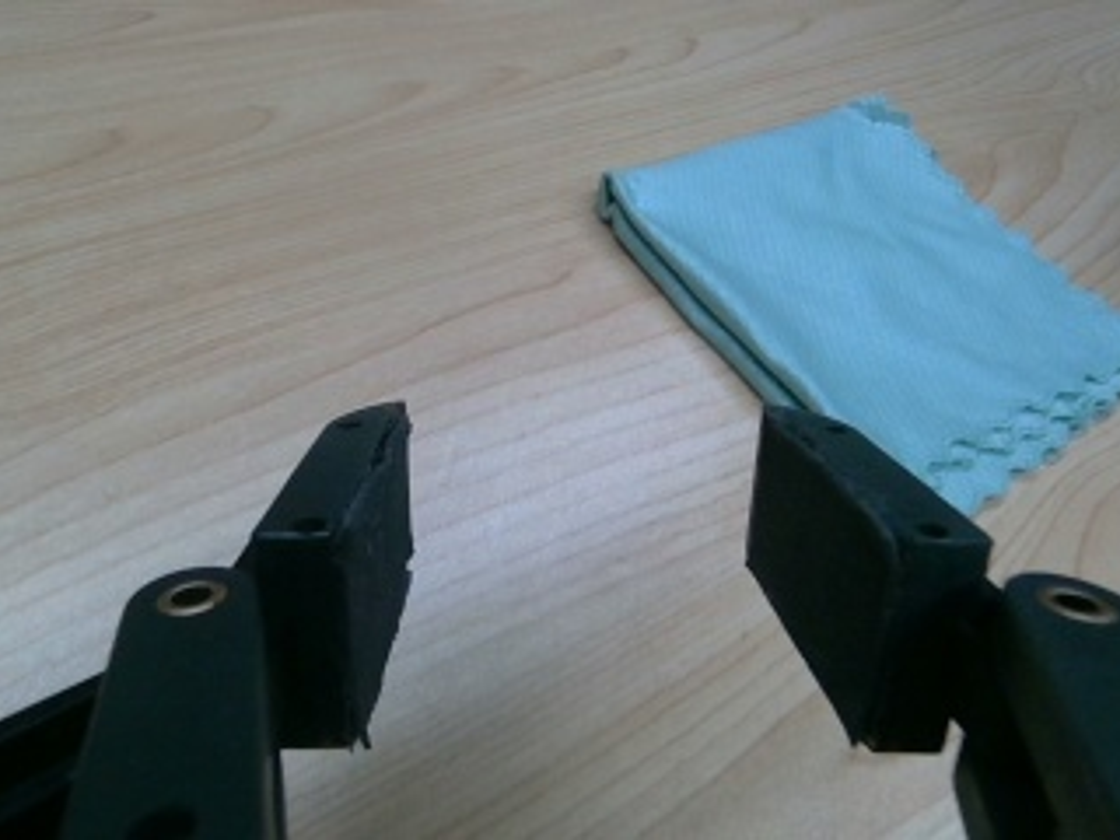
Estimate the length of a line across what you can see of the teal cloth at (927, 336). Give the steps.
True span ≈ 12.7 cm
Opposite edges: (708, 149), (1059, 449)
Apparent span = √((1059 - 708)² + (449 - 149)²) = 462 px
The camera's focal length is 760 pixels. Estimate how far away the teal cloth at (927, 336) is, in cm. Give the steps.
Distance from the camera = focal length × true span / apparent span = 760 × 12.7 / 462 = 20.9 cm
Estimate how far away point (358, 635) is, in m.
0.075
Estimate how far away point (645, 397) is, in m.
0.183
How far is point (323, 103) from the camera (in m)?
0.234
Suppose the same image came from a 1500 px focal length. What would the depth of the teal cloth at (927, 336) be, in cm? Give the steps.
Distance from the camera = focal length × true span / apparent span = 1500 × 12.7 / 462 = 41.2 cm
